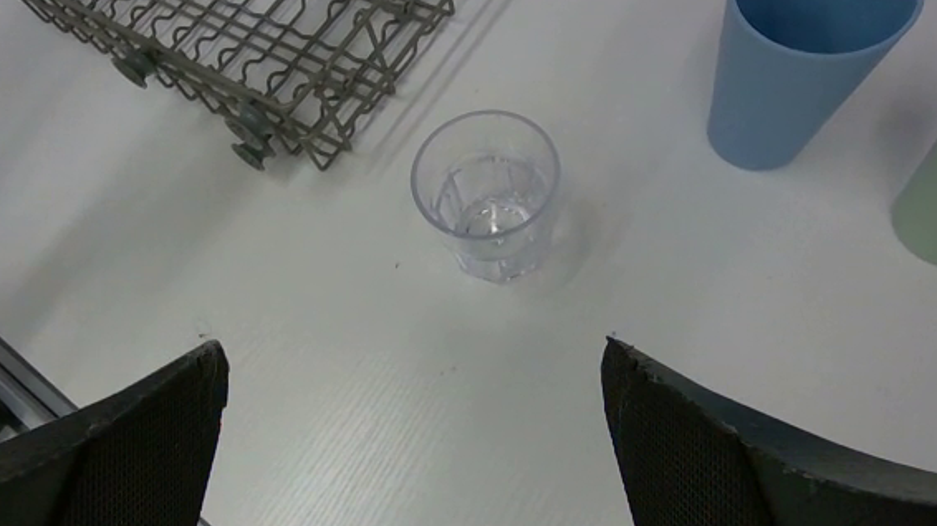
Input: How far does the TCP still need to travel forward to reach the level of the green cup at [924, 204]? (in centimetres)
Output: Around 17 centimetres
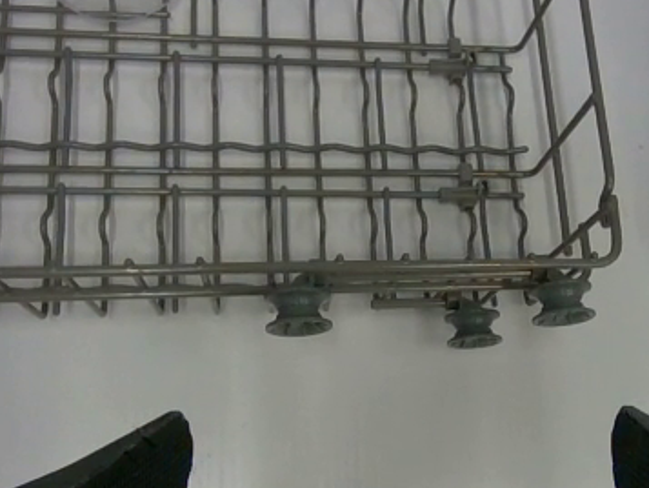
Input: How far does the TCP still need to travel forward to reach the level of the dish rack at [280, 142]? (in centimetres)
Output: Around 26 centimetres
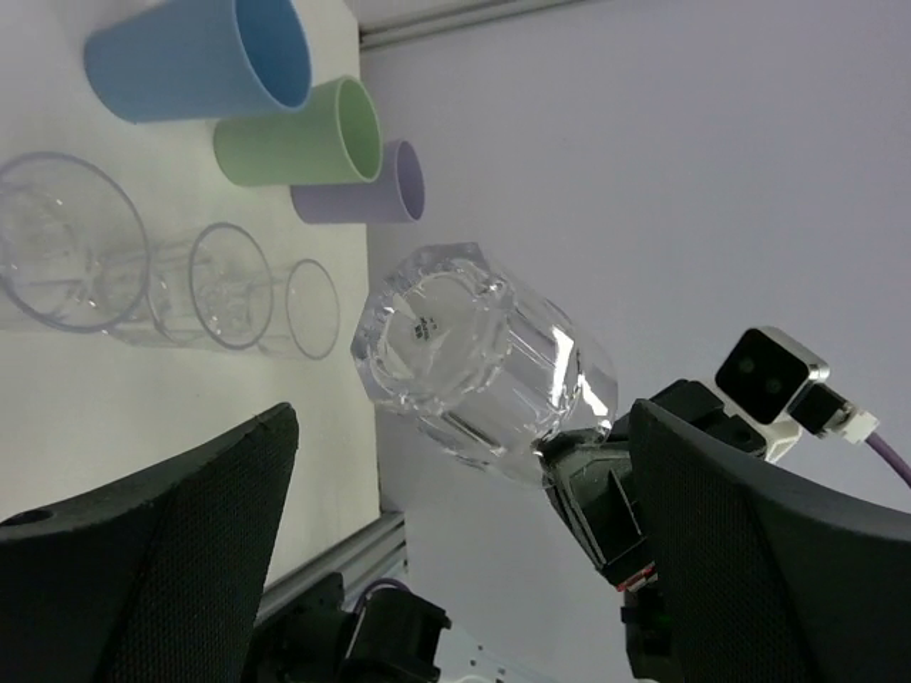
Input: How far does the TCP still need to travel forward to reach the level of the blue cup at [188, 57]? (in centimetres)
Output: Around 27 centimetres
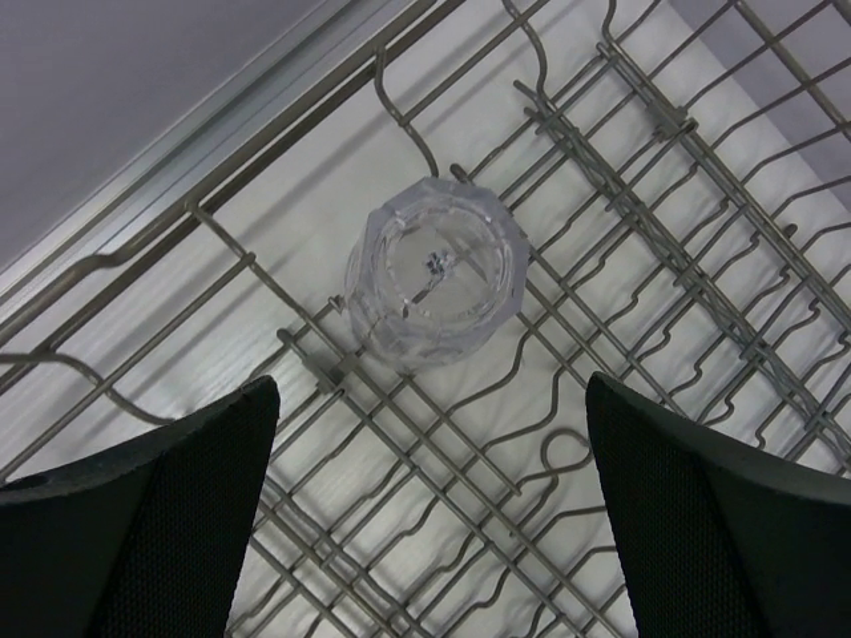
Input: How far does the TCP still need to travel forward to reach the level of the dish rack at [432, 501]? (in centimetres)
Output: Around 2 centimetres
